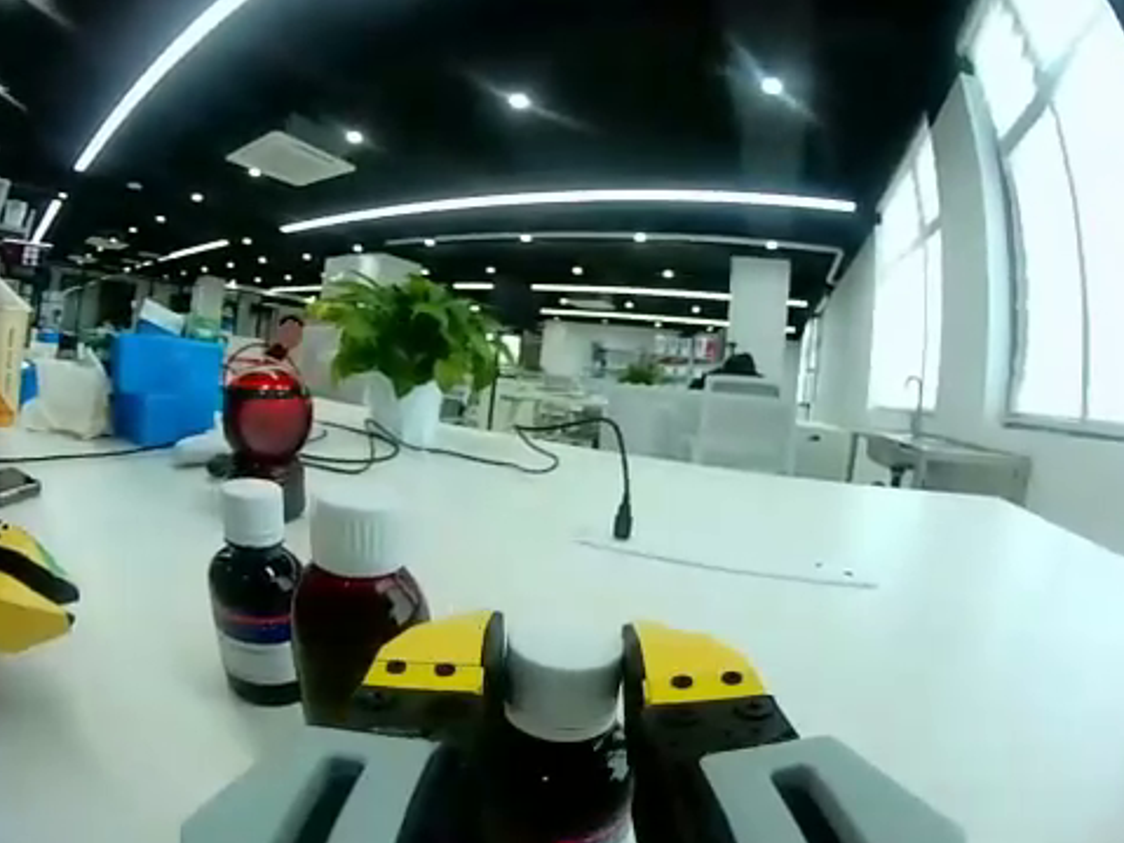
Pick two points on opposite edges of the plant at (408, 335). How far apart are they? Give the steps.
True span ≈ 19.9 cm
Opposite edges: (408, 280), (408, 393)
Span in the image = 393 - 280 = 113 px
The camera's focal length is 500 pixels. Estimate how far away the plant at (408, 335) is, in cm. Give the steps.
Distance = focal length × true span / span in the image = 500 × 19.9 / 113 = 88.1 cm
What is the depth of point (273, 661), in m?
0.155
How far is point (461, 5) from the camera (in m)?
2.118
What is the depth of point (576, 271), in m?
5.324
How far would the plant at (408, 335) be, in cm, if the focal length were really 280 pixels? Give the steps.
Distance = focal length × true span / span in the image = 280 × 19.9 / 113 = 49.3 cm
